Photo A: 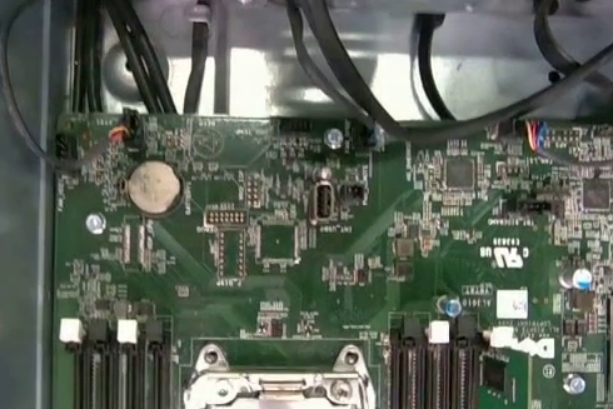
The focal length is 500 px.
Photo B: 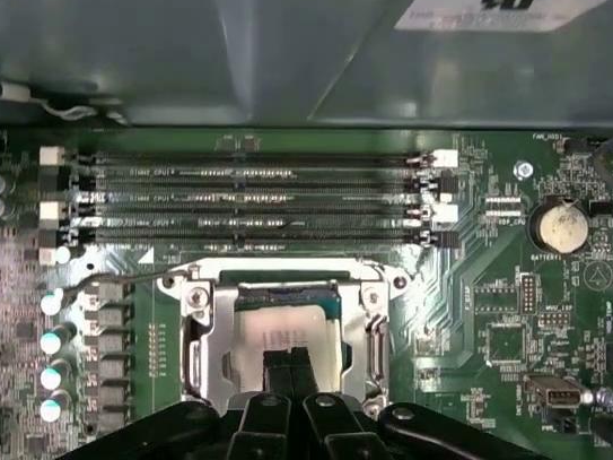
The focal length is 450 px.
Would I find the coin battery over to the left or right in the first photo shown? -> Left
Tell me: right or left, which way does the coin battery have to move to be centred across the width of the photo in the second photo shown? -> Left
